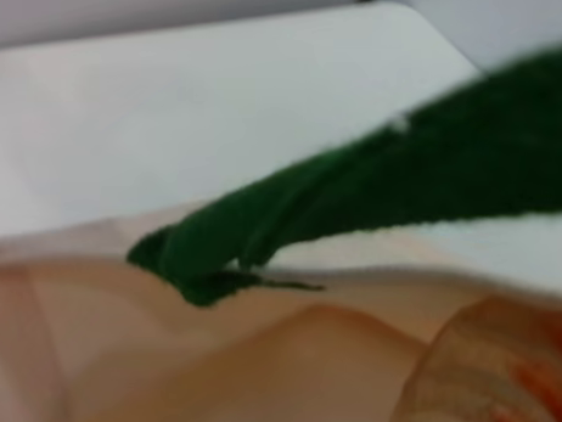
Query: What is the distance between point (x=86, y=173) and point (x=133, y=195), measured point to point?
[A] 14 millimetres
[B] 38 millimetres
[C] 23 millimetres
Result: [B]
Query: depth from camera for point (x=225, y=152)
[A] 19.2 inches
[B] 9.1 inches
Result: [A]
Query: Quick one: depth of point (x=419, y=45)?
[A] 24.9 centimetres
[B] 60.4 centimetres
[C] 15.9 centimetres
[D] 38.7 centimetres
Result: [B]
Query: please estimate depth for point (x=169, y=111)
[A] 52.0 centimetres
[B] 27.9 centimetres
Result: [A]
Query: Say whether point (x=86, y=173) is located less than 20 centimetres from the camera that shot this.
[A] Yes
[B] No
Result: [B]
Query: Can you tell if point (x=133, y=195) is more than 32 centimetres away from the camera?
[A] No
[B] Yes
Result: [B]
